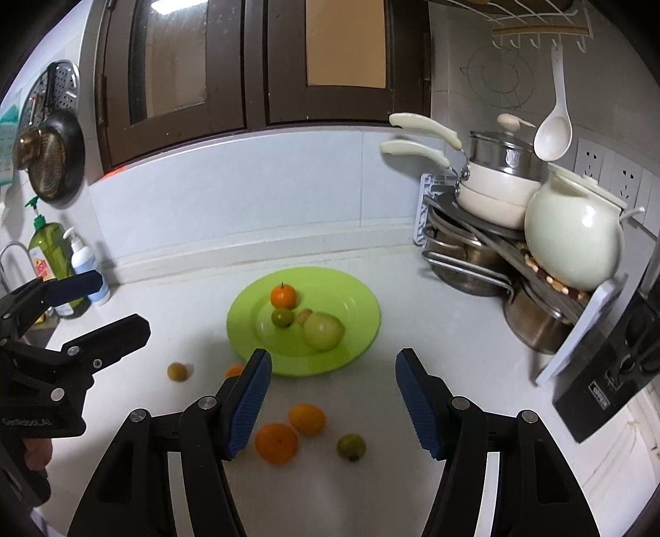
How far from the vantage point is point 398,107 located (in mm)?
439

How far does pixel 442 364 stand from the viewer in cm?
29.9

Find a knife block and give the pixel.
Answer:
[611, 372]

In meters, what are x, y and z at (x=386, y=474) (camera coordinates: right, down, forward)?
(0.051, 0.185, 0.193)

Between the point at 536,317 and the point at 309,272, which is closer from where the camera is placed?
the point at 536,317

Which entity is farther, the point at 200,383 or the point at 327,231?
the point at 327,231

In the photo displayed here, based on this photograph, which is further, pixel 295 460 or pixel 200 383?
pixel 200 383

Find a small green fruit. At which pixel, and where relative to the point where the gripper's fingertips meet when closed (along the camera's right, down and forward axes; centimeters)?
(351,446), offset (1.5, 11.5, 7.1)

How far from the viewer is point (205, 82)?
33.4 centimetres

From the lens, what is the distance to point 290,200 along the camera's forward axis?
461 millimetres

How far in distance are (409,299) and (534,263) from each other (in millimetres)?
210

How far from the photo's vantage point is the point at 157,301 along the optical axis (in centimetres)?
40.2

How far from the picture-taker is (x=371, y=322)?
13.35 inches

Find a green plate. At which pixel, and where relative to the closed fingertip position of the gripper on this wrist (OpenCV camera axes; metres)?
(363, 314), offset (0.041, 0.007, 0.227)

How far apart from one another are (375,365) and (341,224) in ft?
1.010

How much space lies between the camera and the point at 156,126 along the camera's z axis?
35.2cm

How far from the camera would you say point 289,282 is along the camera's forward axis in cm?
42.2

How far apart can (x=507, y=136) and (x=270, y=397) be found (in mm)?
513

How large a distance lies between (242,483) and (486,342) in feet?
1.191

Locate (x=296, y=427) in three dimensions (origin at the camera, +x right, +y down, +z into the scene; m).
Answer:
(-0.037, 0.142, 0.221)
